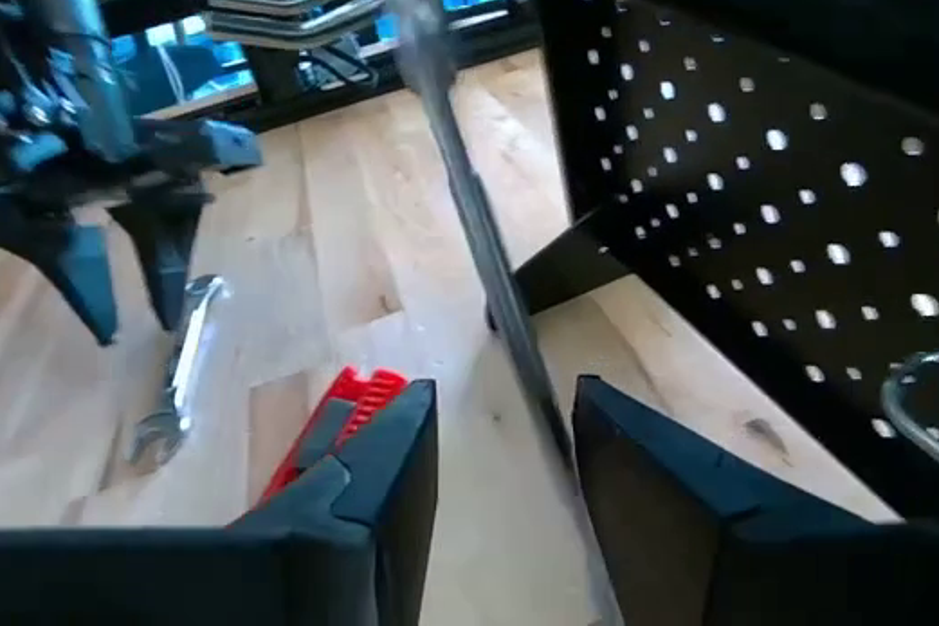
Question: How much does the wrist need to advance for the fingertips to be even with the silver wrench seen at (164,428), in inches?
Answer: 5.9 inches.

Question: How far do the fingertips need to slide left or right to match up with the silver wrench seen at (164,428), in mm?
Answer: 153 millimetres to the left.

